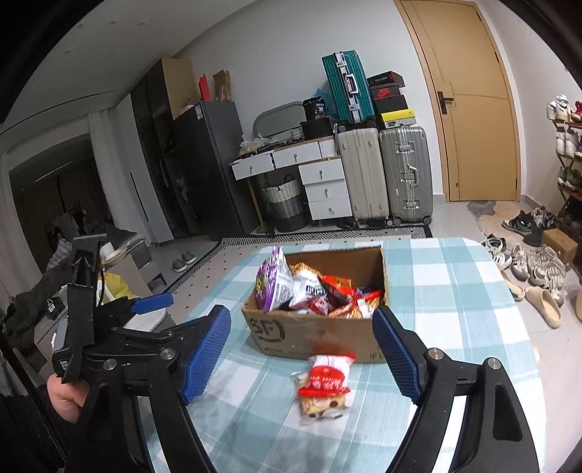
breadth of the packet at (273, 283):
0.06 m
